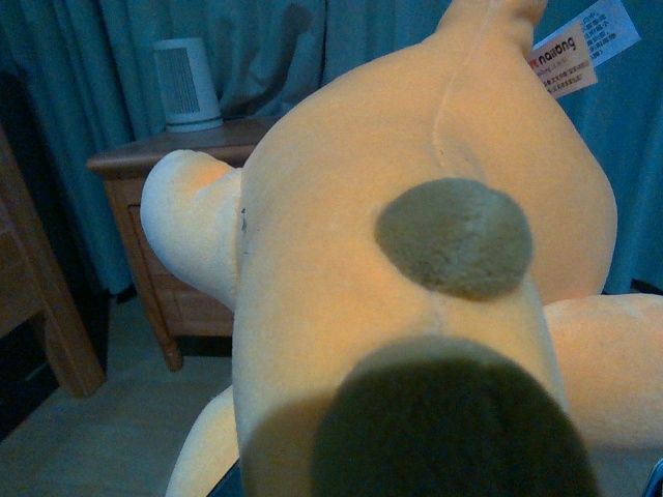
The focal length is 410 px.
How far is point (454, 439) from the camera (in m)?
0.056
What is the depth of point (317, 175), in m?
0.081
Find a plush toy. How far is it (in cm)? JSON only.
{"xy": [406, 249], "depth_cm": 6.6}
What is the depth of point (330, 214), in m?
0.071
